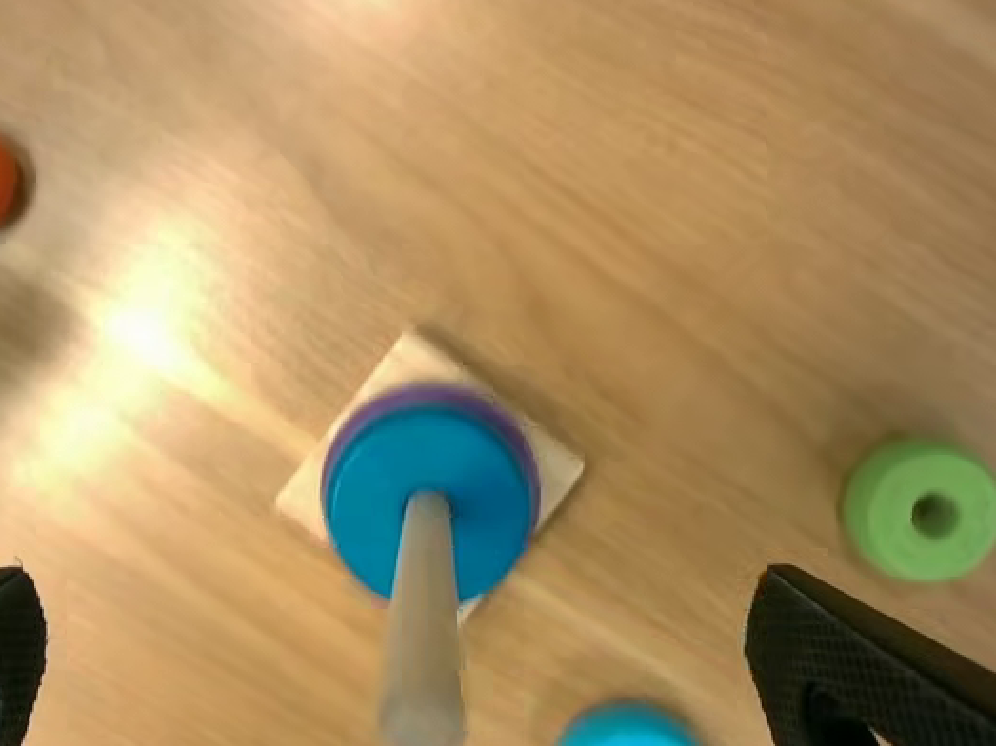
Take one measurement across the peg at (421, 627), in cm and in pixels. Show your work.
Physical size ≈ 1.4 cm
Endpoints: (387, 627), (458, 627)
Size in the image = 458 − 387 = 71 px
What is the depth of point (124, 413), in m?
0.30
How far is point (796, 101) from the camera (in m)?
0.28
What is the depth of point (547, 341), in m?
0.29
